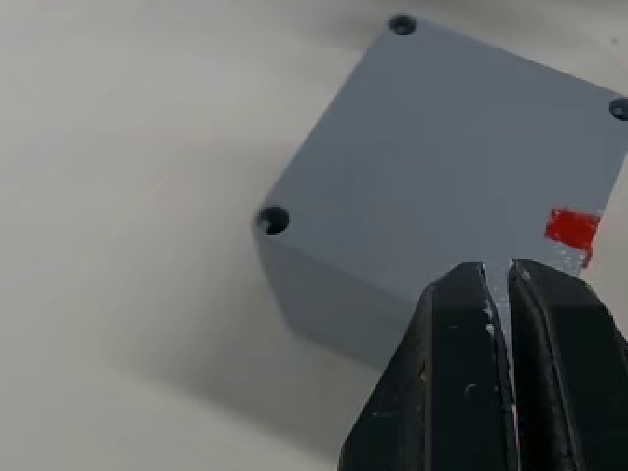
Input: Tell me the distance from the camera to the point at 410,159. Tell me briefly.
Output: It's roughly 0.168 m from the lens.
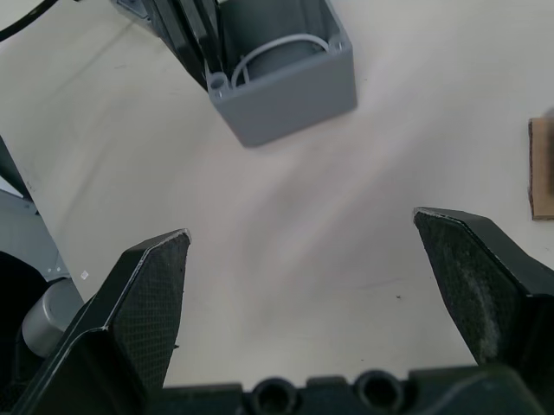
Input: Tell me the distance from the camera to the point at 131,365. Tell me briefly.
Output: It's roughly 0.063 m from the lens.
